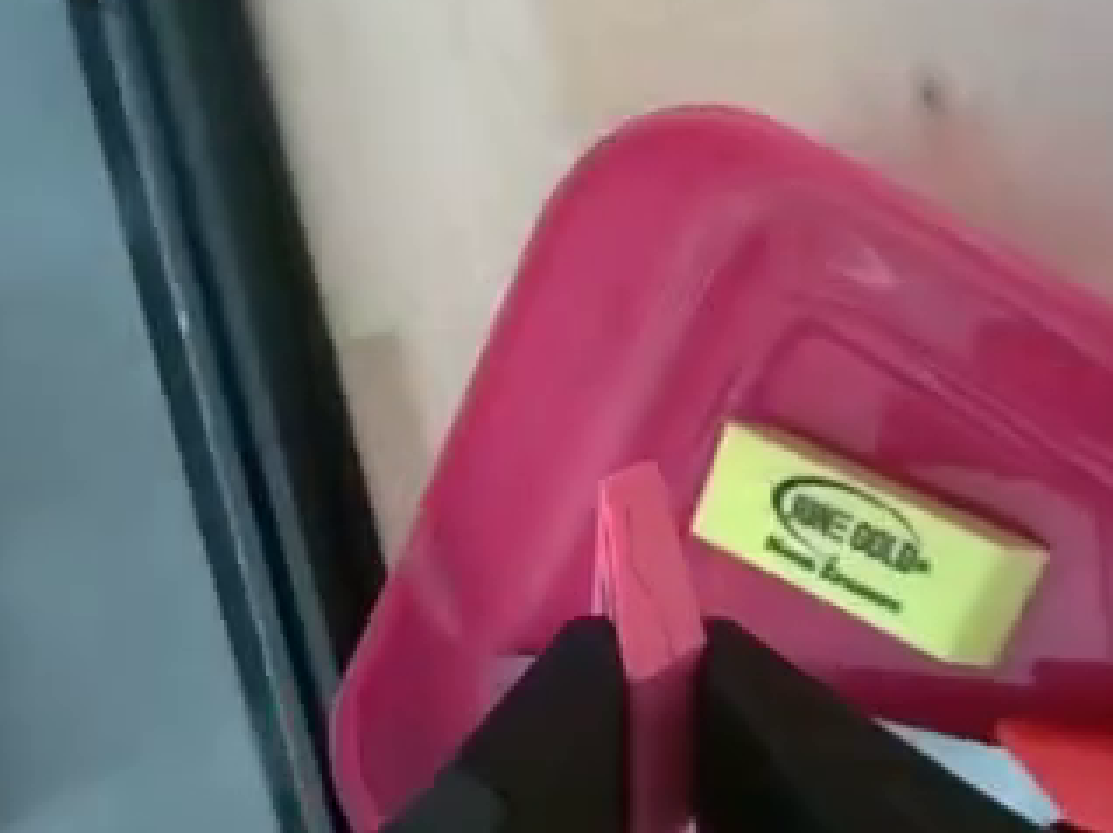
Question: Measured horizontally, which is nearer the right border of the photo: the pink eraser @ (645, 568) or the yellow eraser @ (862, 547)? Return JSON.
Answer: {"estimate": "the yellow eraser"}

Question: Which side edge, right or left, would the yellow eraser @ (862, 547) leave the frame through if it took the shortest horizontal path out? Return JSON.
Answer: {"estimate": "right"}

